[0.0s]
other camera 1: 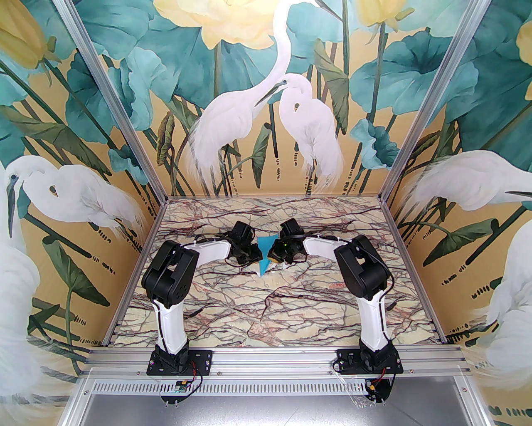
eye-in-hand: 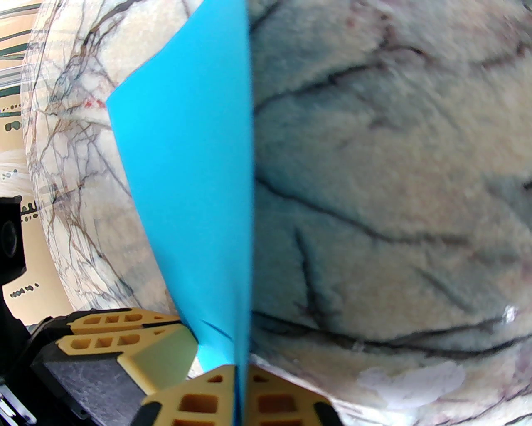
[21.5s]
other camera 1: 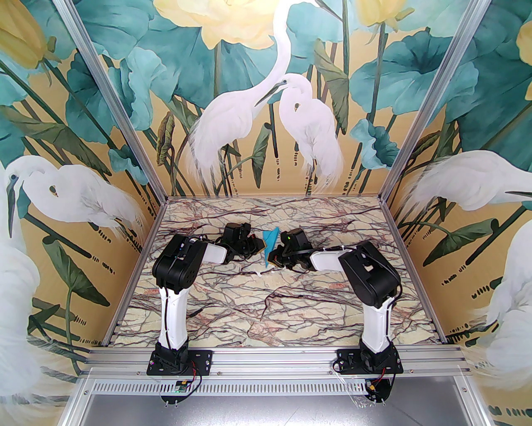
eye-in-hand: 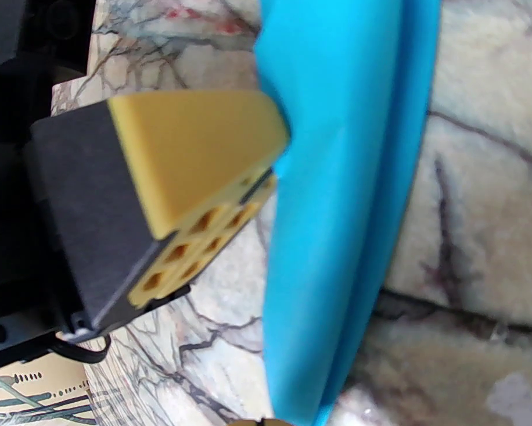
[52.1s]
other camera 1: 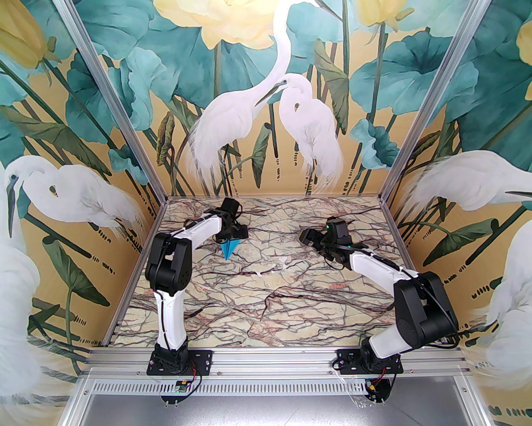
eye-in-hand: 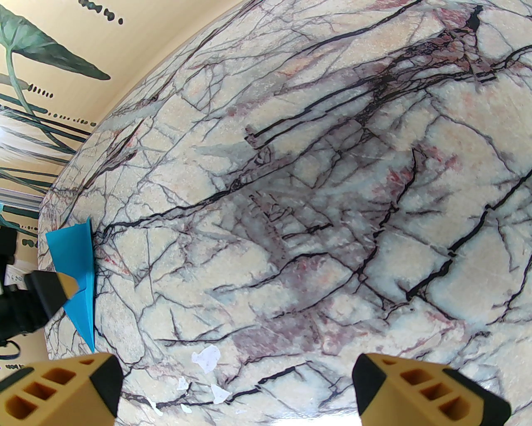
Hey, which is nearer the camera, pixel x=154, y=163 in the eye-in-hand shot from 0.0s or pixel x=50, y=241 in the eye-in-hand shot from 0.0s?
pixel x=154, y=163 in the eye-in-hand shot from 0.0s
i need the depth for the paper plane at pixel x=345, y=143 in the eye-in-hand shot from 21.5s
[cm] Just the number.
7.8
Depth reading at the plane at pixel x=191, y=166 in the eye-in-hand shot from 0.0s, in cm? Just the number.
8.9
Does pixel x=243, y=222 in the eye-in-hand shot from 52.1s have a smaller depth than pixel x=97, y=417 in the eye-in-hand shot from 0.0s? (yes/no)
no
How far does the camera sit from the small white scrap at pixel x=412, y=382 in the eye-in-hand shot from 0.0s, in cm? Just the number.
5.9
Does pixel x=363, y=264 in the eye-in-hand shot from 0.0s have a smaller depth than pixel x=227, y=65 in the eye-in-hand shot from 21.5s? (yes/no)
yes
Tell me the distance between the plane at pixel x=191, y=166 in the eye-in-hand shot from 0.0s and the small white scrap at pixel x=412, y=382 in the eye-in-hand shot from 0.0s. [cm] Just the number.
9.9
